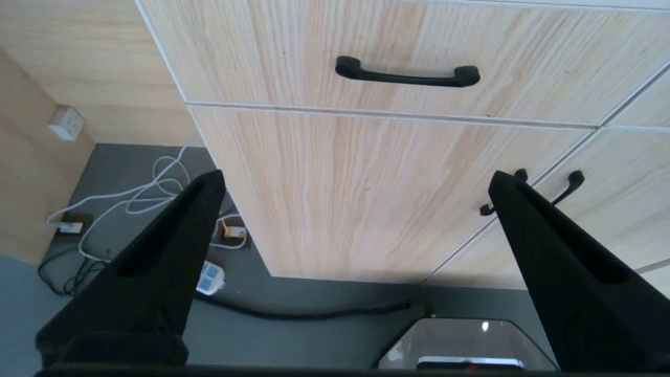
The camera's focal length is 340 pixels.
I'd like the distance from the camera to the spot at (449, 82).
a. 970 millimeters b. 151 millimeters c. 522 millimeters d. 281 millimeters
d.
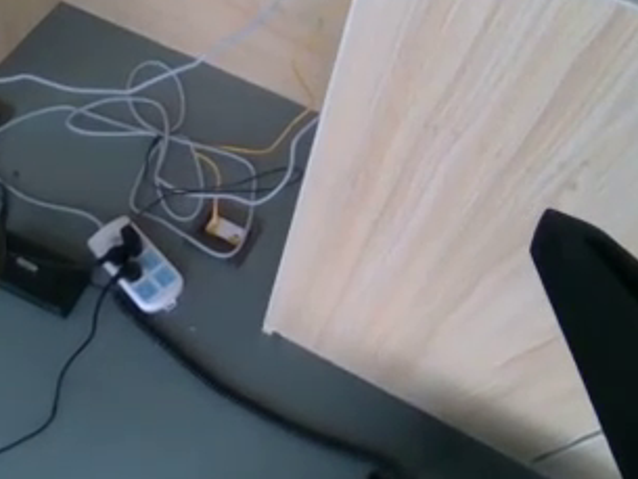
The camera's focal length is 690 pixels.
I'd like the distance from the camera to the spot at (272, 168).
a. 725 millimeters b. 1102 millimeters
b.
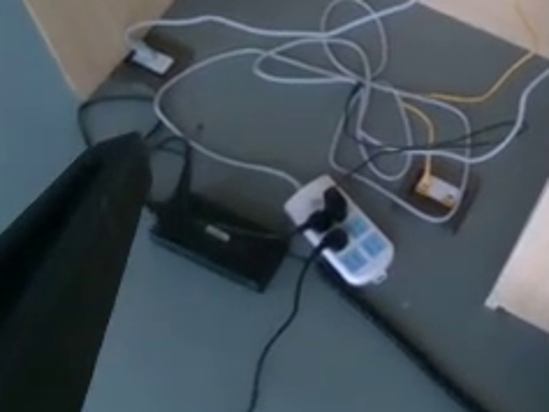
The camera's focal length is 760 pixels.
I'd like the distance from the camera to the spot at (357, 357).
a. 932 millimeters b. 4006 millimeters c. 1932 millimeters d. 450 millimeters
a.
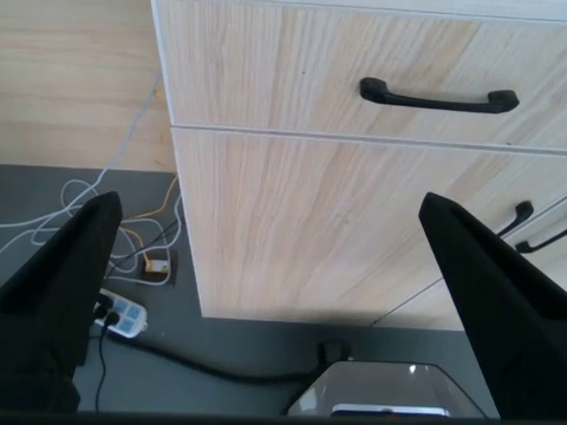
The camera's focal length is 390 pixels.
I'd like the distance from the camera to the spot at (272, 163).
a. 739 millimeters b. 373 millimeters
b.
